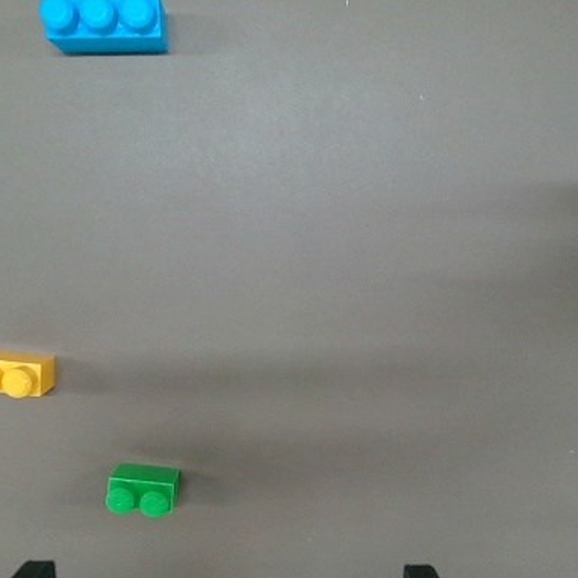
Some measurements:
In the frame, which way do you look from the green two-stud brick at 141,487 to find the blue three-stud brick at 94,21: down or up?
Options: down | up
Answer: up
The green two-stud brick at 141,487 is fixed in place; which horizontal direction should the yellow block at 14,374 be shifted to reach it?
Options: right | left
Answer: right
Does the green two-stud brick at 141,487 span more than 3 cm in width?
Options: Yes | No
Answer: Yes
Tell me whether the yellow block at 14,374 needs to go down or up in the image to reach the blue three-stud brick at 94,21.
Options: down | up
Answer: up
